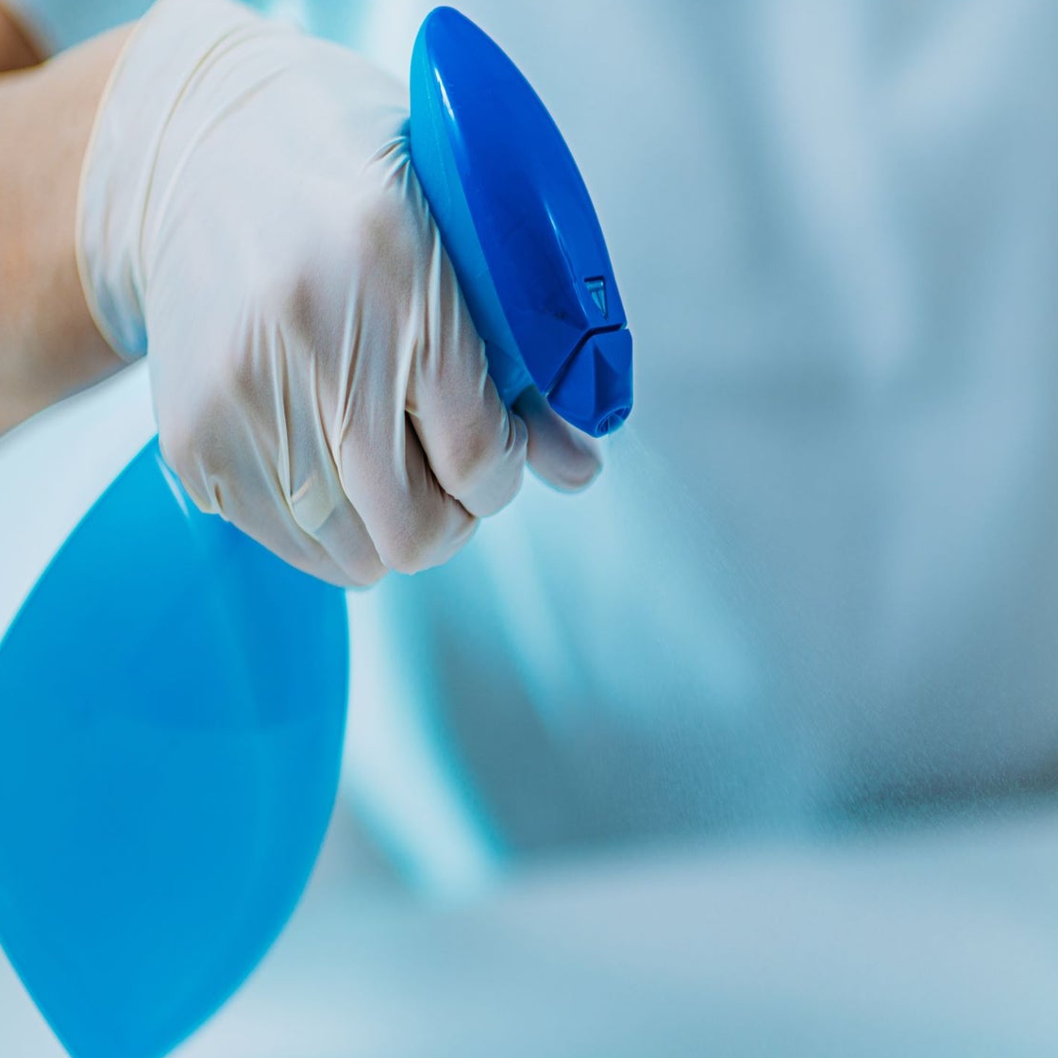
Work out how far the blue trigger nozzle at pixel x=516, y=228 is from the camera's viewpoint. Roughly is fine. Answer: 588 mm
In terms of distance to the camera, which is greater: pixel x=201, y=113 or pixel x=537, y=163? Answer: Pixel x=201, y=113
What is the distance between the camera and pixel x=278, y=316? Roughly is fine. Answer: 641 mm
Is pixel x=356, y=497 less than 1500 mm away from where the picture was taken? Yes or no? Answer: Yes
For the log: distance between pixel x=201, y=113 and the blue trigger nozzle at pixel x=516, y=228? Roughly is fine. Answer: 139 mm
Could you tell me how far apart pixel x=278, y=316 and pixel x=537, y=163 really are? Roughly is fine. Answer: 90 mm
